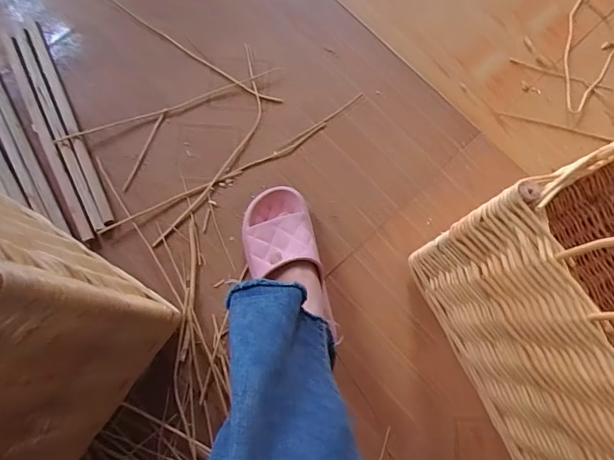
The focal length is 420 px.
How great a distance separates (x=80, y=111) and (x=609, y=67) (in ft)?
3.015

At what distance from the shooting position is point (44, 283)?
0.258 m

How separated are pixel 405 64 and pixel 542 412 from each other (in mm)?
577

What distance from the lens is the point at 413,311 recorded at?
610 millimetres

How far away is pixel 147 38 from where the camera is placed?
73.2 centimetres

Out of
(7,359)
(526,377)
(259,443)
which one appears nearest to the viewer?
(259,443)

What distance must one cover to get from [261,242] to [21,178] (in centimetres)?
39.9

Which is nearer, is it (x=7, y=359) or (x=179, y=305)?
(x=7, y=359)

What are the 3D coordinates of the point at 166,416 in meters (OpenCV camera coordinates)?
(-0.189, 0.251, 0.559)

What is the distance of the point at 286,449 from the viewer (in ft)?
0.831

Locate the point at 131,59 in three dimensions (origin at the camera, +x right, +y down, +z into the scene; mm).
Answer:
(-300, -293, 718)

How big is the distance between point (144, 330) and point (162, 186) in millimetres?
251

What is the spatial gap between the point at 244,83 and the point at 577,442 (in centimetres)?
66.0

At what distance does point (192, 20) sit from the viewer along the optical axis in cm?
74.7

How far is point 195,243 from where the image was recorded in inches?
24.55

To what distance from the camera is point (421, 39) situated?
2.480 feet

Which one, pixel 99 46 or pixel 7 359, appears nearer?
pixel 7 359

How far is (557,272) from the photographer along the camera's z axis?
314 millimetres

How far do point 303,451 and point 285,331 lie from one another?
0.404 feet

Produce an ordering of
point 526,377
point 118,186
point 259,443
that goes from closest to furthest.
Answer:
point 259,443, point 526,377, point 118,186

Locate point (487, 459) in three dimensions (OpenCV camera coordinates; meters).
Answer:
(0.247, 0.314, 0.562)

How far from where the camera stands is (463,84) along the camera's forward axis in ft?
2.362

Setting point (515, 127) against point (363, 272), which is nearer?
point (363, 272)
